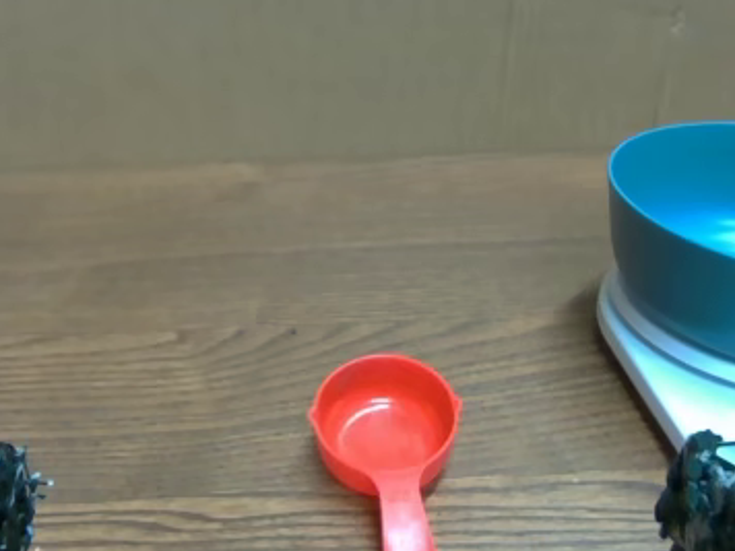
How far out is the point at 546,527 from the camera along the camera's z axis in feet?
0.94

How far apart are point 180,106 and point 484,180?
0.27m

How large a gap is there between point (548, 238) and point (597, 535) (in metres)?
0.25

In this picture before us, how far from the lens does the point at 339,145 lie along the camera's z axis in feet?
1.99

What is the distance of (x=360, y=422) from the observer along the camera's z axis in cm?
32.3

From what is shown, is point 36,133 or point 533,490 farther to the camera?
point 36,133

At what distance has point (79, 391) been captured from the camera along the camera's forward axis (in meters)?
0.36

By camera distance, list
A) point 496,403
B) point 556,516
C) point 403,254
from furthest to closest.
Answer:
1. point 403,254
2. point 496,403
3. point 556,516

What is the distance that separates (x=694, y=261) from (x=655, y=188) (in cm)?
11.7

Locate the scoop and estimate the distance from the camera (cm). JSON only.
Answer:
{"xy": [387, 428], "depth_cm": 32.1}

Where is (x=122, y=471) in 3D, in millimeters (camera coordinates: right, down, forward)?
(-113, 90, 311)

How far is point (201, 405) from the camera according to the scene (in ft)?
1.14

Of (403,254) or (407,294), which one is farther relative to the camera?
(403,254)

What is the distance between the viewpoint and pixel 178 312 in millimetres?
414

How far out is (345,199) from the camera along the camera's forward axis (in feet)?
1.79

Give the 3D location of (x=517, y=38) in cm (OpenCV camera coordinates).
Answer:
(12.8, -20.3, 56.4)

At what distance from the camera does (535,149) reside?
0.62m

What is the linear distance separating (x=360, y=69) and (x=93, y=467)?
1.276 ft
